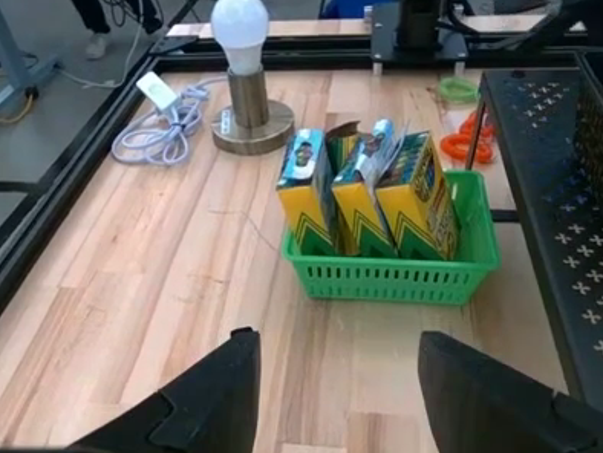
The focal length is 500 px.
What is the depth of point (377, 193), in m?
0.347
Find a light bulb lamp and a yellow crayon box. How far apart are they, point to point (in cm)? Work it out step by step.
Light bulb lamp: at (254, 121), depth ~ 55.5 cm
Yellow crayon box: at (316, 221), depth ~ 36.0 cm
Offset across the image ~ 14.5 cm
Depth offset = 55.5 - 36.0 = 19.5 cm
Straight-line distance = sqrt(offset across the image**2 + depth offset**2) = sqrt(14.5**2 + 19.5**2) = 24.3 cm
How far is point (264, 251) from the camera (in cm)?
44.5
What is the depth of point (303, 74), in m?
0.679
